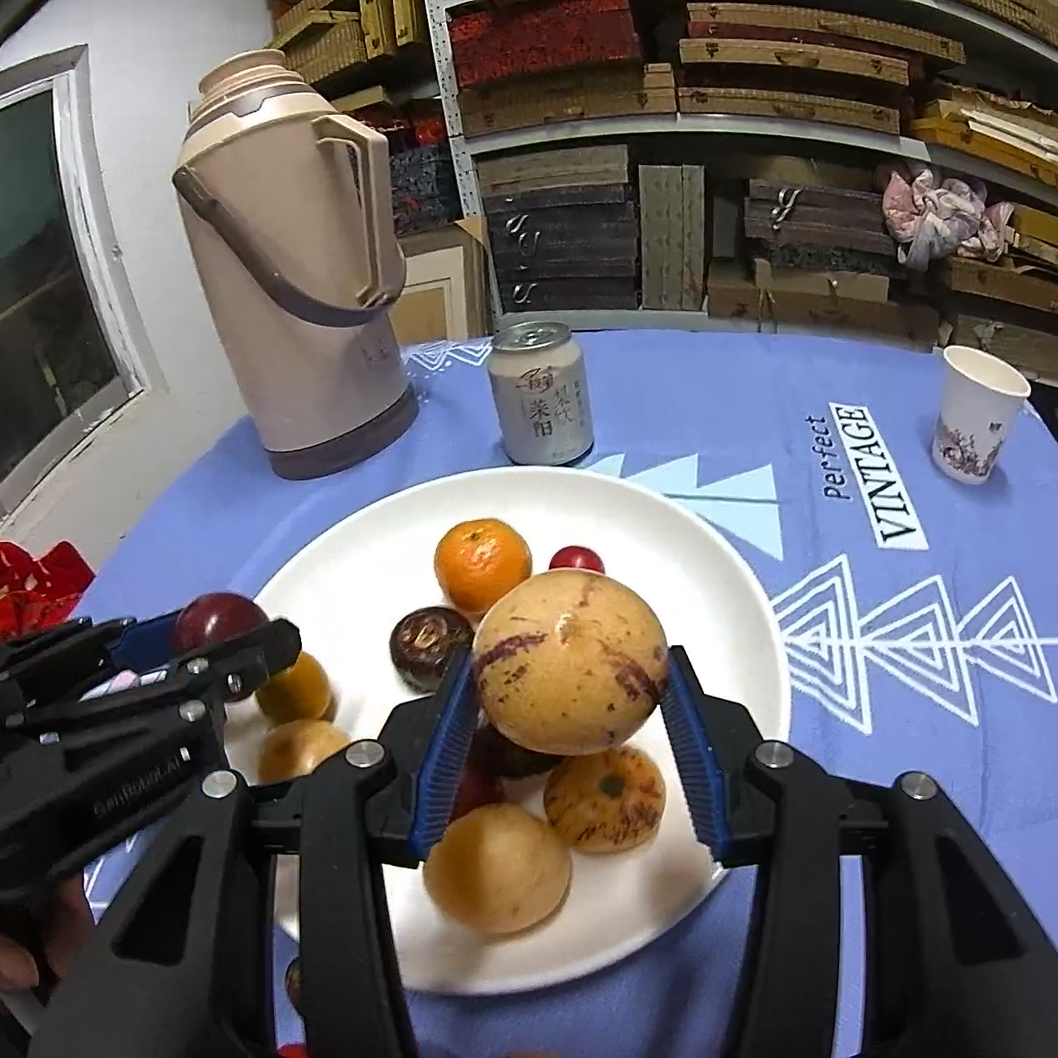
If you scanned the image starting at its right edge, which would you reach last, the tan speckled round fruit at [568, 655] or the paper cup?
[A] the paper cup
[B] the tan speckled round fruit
B

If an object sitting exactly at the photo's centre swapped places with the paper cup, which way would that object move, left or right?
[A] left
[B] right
B

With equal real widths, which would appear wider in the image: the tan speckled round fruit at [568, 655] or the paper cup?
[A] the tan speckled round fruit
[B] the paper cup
A

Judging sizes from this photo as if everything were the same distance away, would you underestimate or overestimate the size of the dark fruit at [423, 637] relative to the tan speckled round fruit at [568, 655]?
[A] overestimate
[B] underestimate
B

